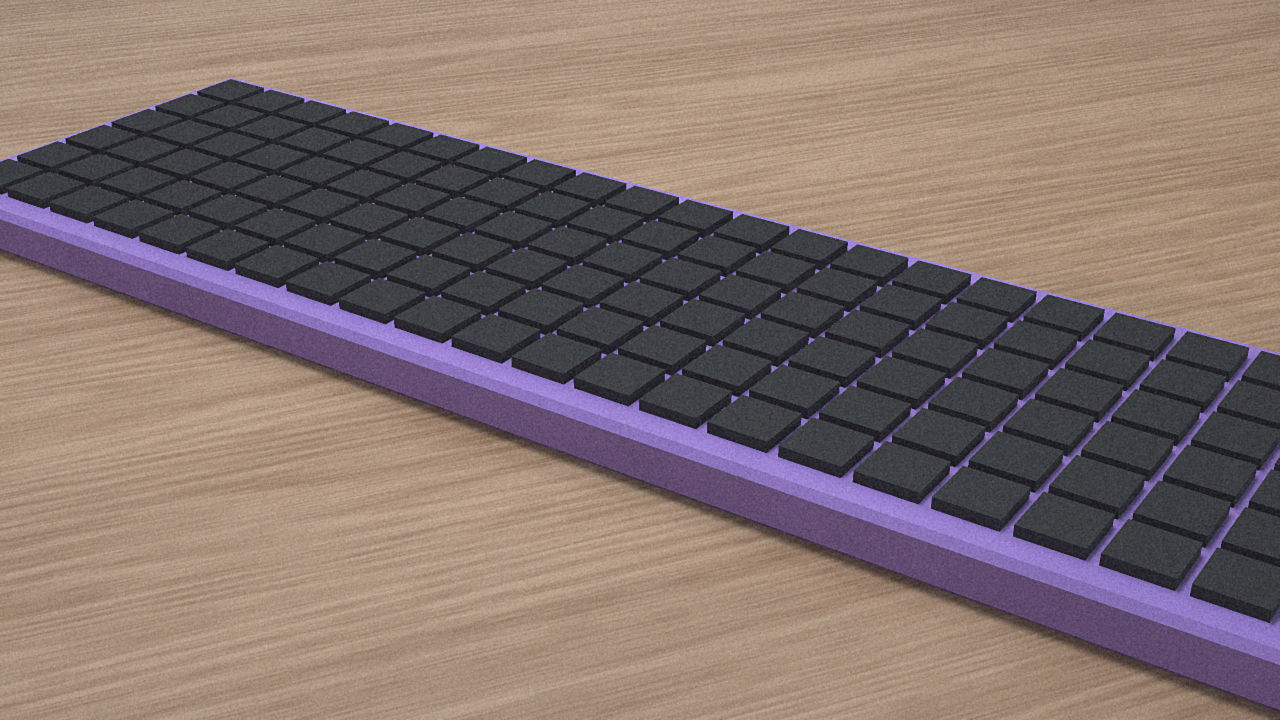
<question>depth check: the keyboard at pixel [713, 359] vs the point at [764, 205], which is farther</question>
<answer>point at [764, 205]</answer>
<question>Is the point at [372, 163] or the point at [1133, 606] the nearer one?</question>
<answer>point at [1133, 606]</answer>
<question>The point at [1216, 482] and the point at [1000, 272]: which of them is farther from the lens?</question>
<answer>point at [1000, 272]</answer>
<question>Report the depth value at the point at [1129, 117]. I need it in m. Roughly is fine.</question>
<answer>0.65</answer>
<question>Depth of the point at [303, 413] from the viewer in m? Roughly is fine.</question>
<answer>0.44</answer>
